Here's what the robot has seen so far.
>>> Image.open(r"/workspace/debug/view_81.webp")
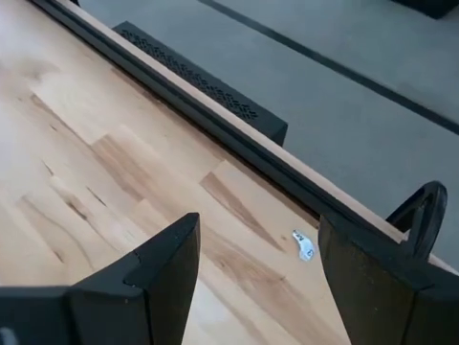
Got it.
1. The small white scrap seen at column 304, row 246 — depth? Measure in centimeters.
27.9 cm.
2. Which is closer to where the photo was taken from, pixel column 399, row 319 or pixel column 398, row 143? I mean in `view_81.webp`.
Pixel column 399, row 319.
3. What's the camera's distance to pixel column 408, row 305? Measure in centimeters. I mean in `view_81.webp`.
6.1 cm.
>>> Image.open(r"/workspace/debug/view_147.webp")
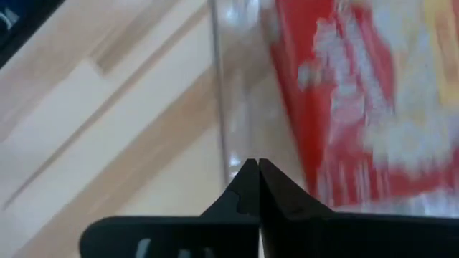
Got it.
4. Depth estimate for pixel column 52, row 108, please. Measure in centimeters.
22.5 cm.
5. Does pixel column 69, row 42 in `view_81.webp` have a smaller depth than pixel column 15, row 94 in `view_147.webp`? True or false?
False.
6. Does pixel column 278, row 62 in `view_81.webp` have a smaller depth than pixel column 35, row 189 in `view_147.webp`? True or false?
False.
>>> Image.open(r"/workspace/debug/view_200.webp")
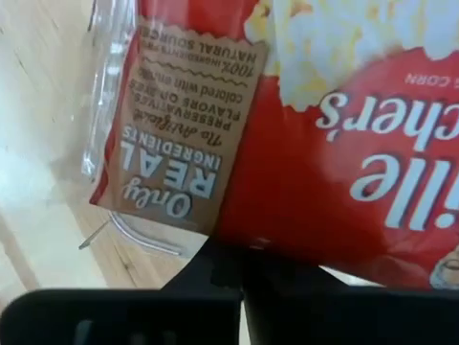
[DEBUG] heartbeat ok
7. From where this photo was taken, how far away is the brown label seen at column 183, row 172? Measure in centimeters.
7.8 cm.
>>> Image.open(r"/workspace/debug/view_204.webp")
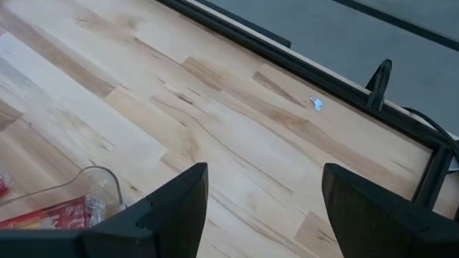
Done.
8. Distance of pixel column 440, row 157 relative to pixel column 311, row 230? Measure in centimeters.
21.4 cm.
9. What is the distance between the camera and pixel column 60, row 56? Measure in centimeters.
51.2 cm.
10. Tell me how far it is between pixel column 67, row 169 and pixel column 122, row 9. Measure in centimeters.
33.5 cm.
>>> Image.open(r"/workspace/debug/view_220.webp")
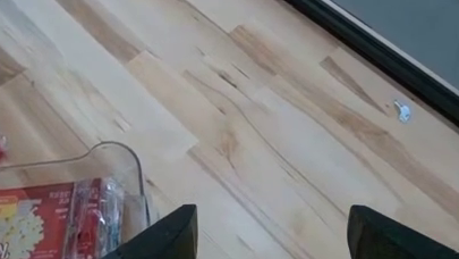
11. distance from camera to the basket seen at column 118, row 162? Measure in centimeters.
41.9 cm.
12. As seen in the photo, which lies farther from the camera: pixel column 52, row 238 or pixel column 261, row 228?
Pixel column 261, row 228.
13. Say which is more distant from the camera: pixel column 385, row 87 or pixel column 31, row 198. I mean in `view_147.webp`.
Pixel column 31, row 198.
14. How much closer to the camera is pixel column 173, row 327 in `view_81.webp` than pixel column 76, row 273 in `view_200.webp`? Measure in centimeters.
7.1 cm.
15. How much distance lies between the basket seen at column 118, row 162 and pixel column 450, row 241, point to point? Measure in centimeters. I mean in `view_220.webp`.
36.7 cm.
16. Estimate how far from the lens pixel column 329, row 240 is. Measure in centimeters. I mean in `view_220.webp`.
37.2 cm.
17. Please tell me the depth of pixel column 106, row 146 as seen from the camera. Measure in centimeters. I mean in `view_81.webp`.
33.3 cm.
